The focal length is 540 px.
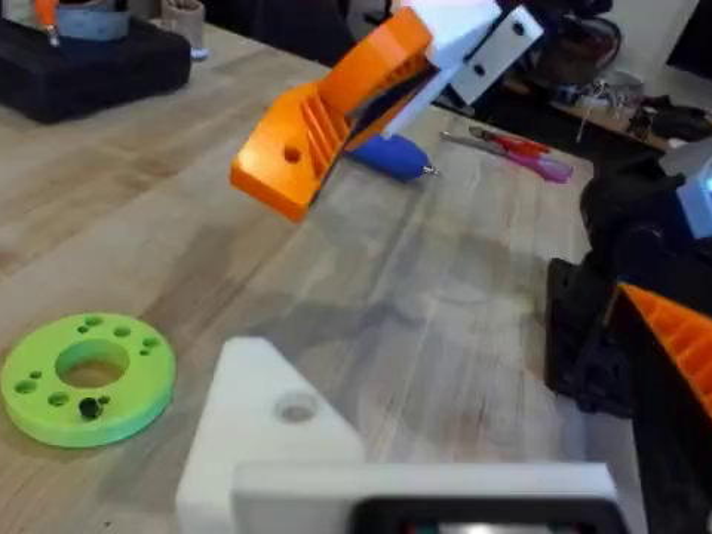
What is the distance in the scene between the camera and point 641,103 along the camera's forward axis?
2041 millimetres

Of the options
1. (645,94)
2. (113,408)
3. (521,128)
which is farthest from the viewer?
(645,94)

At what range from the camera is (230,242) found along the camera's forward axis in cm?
47.1

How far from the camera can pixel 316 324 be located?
0.413 metres

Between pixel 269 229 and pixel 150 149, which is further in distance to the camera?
pixel 150 149

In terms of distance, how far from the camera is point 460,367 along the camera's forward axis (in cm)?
41.4

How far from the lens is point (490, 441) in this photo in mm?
363

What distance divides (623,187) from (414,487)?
1.309 feet

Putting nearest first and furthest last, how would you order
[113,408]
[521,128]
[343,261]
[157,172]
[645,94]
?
[113,408] → [343,261] → [157,172] → [521,128] → [645,94]

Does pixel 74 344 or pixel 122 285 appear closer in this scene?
pixel 74 344

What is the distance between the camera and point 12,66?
20.79 inches

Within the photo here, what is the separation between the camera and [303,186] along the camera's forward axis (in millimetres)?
246

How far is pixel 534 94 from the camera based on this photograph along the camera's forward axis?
1987 mm

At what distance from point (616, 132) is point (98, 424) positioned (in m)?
2.067

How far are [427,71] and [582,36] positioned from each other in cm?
190.9

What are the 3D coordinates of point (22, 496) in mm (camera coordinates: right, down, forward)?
(-162, 111, 263)

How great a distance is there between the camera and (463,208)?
2.097 ft

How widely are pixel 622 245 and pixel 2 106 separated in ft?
1.995

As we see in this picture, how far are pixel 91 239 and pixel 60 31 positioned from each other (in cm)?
29.5

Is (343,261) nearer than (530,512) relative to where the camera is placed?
No

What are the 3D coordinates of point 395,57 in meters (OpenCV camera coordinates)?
(0.018, -0.094, 0.242)

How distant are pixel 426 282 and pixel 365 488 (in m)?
0.414

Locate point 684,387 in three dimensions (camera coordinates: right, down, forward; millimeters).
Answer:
(77, 29, 126)
